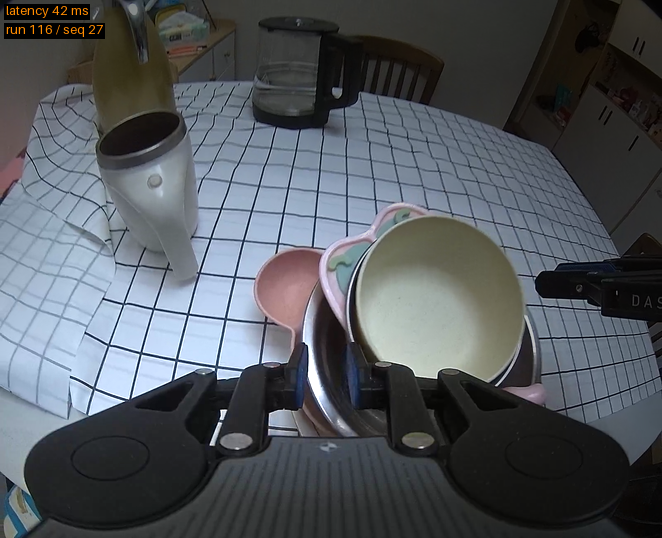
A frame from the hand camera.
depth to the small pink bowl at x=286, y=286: 25.1cm
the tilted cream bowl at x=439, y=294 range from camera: 21.6cm
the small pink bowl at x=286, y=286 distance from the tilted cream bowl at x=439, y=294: 12.1cm
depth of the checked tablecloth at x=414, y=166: 47.1cm
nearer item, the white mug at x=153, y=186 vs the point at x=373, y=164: the white mug at x=153, y=186
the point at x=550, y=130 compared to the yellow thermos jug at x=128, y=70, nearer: the yellow thermos jug at x=128, y=70
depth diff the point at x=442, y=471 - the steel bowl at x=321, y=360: -15.0cm
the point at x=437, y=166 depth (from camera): 48.4cm
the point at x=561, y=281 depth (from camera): 19.9cm
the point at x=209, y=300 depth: 29.2cm
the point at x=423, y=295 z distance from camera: 21.6cm
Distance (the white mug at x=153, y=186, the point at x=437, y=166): 44.0cm
